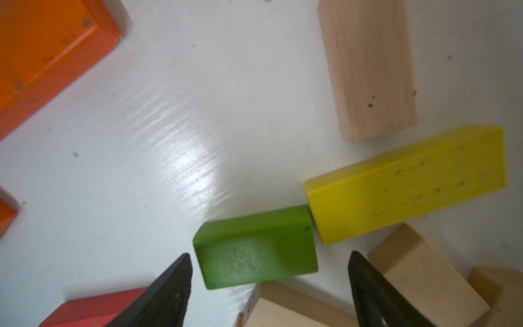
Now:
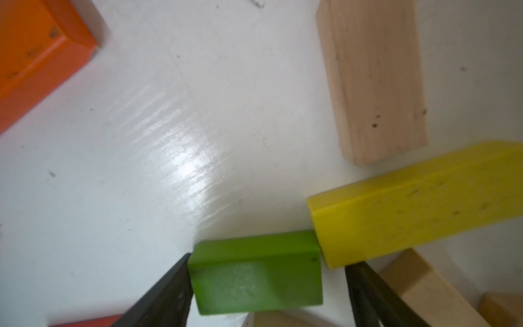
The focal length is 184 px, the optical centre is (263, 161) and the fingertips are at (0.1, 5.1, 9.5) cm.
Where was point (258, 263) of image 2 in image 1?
[258, 237]
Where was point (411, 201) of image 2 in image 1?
[396, 180]
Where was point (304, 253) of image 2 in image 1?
[299, 223]
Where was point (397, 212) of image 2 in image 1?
[384, 191]
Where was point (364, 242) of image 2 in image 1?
[355, 219]
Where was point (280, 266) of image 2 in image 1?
[278, 237]
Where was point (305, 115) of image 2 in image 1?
[307, 99]
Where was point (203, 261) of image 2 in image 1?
[208, 237]
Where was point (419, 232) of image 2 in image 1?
[404, 208]
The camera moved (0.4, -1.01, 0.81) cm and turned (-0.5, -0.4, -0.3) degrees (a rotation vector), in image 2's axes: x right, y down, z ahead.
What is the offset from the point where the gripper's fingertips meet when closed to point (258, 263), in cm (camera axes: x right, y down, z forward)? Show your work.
In image 1: (258, 237)
Lens distortion: small
Without the rotation = (258, 237) rotated by (0.5, 0.4, 0.3) degrees = (259, 235)
Disparity in y = 235 - 263 = -28 px
Pixels from centre = 235 - 161 = 74 px
Depth = (focal length × move down - pixels from centre × move ahead) / disparity = (184 × (-1.01) - 74 × 0.81) / (-28) = (-185.84 - 59.94) / (-28) = -245.78 / (-28) = 8.8 cm
Right of the camera ≈ -0.3 cm
Down from the camera ≈ 4.6 cm
Offset = (right, down, depth) - fingertips = (-0.3, 4.6, 8.8) - (0.1, 5.1, 9.5) = (-0.4, -0.5, -0.7) cm
Between the fingers? yes
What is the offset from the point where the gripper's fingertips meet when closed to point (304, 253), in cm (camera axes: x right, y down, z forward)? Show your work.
In image 1: (299, 223)
Lens distortion: small
Without the rotation = (299, 223) rotated by (0.5, 0.4, 0.3) degrees = (300, 221)
Disparity in y = 221 - 253 = -32 px
Pixels from centre = 221 - 161 = 60 px
Depth = (focal length × move down - pixels from centre × move ahead) / disparity = (184 × (-1.01) - 60 × 0.81) / (-32) = (-185.84 - 48.6) / (-32) = -234.44 / (-32) = 7.3 cm
Right of the camera ≈ 1.6 cm
Down from the camera ≈ 3.4 cm
Offset = (right, down, depth) - fingertips = (1.6, 3.4, 7.3) - (0.1, 5.1, 9.5) = (1.5, -1.7, -2.2) cm
Between the fingers? no
